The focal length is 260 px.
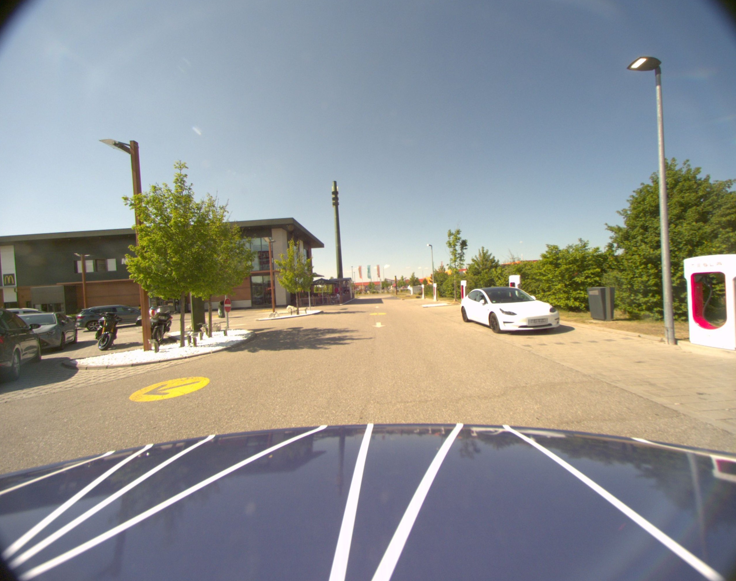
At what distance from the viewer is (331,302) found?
29.9 metres

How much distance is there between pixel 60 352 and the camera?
9.44 meters

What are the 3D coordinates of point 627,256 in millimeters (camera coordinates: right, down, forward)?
(8857, -1159, 8940)

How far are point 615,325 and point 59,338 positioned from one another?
60.8ft

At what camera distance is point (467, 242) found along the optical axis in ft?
72.0

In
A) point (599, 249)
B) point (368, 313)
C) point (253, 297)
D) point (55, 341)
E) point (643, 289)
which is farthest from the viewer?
point (253, 297)

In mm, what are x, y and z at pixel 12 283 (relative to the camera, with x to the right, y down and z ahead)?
(-39893, -795, 30105)

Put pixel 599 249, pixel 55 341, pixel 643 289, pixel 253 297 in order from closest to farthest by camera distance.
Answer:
pixel 643 289 → pixel 55 341 → pixel 599 249 → pixel 253 297

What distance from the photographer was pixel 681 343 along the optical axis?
19.2ft

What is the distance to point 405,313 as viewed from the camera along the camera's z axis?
55.4ft

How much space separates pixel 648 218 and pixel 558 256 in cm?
325

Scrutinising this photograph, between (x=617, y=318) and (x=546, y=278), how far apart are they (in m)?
3.14

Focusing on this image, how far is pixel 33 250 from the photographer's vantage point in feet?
98.2

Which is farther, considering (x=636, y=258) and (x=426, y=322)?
(x=426, y=322)

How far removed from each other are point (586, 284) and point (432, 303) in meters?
13.6

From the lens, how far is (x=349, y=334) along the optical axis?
9.77 meters

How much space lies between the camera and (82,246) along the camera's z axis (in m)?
29.7

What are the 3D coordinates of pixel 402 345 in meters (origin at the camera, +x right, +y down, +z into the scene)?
(1.01, 1.58, 7.65)

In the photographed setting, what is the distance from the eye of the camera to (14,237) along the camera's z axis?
2809 centimetres

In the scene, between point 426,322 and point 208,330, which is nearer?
point 208,330

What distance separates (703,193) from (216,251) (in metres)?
16.6

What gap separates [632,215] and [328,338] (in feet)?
42.5

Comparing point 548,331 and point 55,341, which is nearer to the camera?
point 548,331
